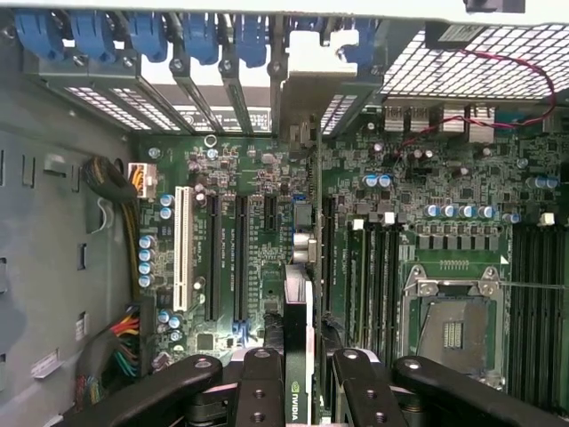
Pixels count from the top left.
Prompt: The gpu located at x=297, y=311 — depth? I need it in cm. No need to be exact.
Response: 13

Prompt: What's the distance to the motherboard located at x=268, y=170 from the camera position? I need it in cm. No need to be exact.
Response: 25

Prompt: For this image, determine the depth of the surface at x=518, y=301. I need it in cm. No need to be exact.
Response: 26

